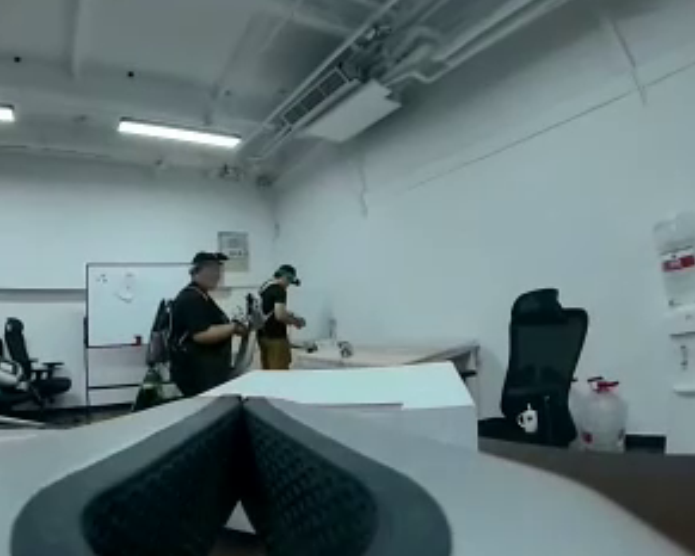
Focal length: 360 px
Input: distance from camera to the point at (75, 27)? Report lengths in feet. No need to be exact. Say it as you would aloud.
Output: Six feet.
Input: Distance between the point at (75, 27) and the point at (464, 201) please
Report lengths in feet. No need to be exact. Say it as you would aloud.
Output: Eleven feet.
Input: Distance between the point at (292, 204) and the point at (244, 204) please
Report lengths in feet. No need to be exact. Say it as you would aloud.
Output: Two feet.
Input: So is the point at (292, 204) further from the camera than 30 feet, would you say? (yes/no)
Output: No.
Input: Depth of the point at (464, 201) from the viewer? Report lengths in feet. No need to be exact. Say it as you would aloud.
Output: Ten feet.
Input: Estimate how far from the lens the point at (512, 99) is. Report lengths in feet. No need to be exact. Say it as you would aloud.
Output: Eight feet.
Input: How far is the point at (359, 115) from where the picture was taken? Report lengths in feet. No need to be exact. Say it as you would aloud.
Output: Ten feet.
